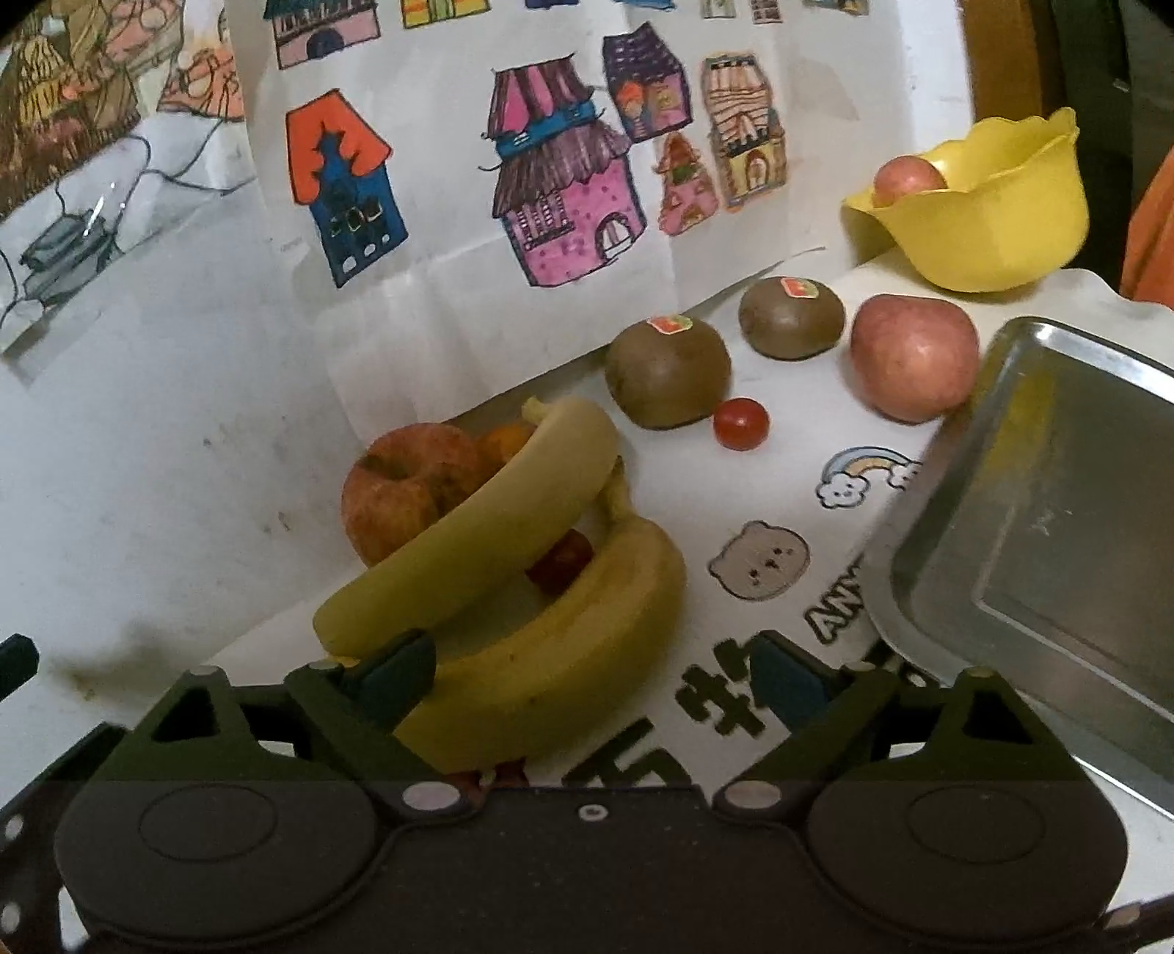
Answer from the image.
> Seen from the camera, which is farther off, the steel tray at (1025, 558) or the cherry tomato at (739, 419)? Use a full sentence.
Of the steel tray at (1025, 558) and the cherry tomato at (739, 419), the one farther from the camera is the cherry tomato.
> open gripper how much for the cherry tomato at (739, 419)? Measure in cm. Use a full sentence.
From the image, the width of the cherry tomato at (739, 419) is estimated at 2.6 centimetres.
